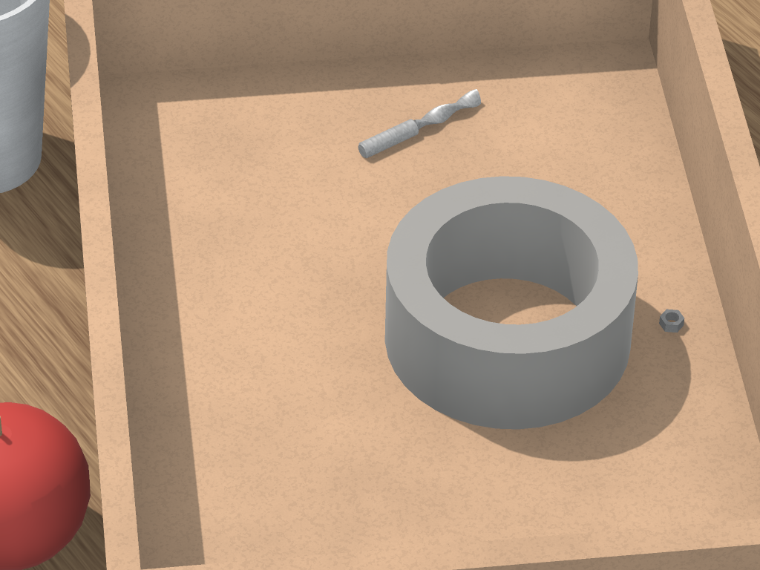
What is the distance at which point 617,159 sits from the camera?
4.910 ft

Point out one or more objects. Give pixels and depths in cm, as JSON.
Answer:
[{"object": "nut", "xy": [673, 317], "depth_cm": 142.1}]

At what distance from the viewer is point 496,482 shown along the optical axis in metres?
1.352

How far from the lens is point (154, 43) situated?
5.000 ft

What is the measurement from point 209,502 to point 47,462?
9.0cm

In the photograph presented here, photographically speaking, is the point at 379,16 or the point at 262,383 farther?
the point at 379,16

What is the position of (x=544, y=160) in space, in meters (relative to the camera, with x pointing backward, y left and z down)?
(-1.496, -0.078, -0.059)

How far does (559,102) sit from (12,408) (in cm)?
35.8

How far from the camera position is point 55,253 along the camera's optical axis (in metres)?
1.451

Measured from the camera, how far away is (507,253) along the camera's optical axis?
1428 millimetres

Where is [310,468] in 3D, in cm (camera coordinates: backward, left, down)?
(-135.6, 3.0, 7.9)

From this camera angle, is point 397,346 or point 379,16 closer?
point 397,346

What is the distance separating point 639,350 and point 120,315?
234 mm

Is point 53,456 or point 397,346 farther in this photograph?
point 397,346

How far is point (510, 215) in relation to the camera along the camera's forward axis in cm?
141.1

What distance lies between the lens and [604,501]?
1345mm

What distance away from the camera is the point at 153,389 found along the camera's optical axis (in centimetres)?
138.7

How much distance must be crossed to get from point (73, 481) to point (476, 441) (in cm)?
18.6
